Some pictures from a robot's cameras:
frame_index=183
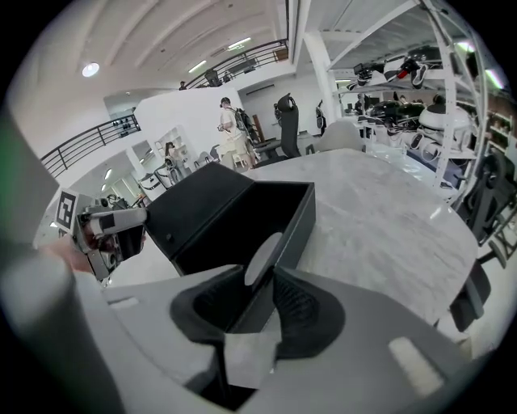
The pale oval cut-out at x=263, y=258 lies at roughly 20.8 cm from the camera.
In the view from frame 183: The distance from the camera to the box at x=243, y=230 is 23.7 cm.
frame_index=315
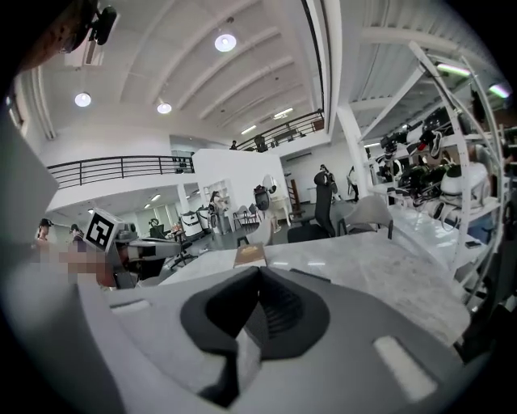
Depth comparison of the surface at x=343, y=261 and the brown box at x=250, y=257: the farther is the brown box at x=250, y=257.
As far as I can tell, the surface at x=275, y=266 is 52.6 cm from the camera.
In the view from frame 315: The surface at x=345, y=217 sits 114.3 cm from the camera.
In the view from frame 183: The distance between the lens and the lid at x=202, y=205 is 19.4 cm.
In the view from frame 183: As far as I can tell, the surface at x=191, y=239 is 15.9 cm from the camera.
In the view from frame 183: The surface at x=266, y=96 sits 385.5 cm from the camera.
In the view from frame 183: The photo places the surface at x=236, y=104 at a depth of 260.0 cm.
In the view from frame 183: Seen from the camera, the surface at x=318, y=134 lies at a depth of 458.1 cm.
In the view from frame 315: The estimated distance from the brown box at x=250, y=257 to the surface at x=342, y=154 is 588.0 cm.
